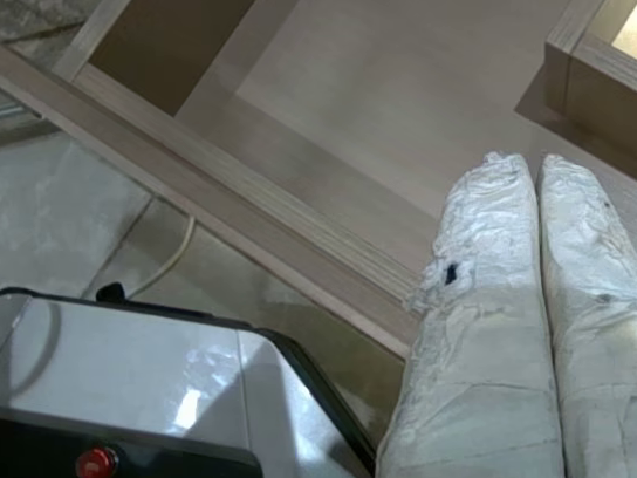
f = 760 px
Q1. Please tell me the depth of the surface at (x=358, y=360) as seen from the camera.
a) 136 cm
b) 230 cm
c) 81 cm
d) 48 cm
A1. c)

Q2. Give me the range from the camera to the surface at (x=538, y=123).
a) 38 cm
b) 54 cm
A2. b)

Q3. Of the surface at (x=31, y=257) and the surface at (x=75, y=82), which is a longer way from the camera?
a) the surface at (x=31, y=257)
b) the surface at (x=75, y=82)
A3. a)

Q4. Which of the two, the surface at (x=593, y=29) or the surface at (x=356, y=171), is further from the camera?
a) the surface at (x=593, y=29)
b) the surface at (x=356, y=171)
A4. b)

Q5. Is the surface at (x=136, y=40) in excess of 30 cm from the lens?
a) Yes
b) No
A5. a)

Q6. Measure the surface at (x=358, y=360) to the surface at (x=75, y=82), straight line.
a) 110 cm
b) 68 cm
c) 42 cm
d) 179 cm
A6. c)

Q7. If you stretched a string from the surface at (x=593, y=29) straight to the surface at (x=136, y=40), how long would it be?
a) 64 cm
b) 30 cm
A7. b)

